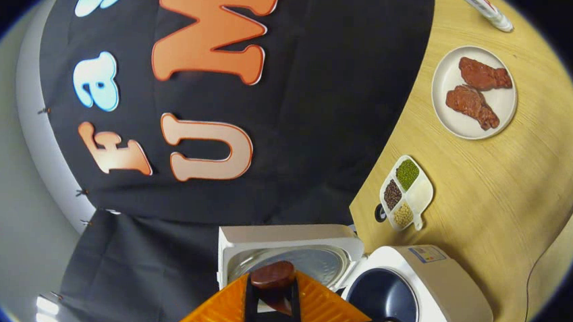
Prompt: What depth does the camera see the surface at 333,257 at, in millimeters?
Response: 300 mm

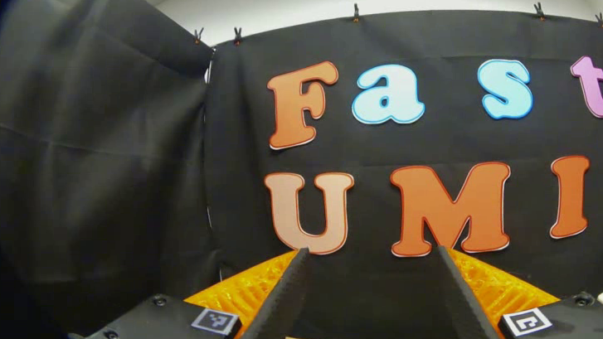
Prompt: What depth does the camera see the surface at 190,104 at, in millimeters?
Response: 1073 mm

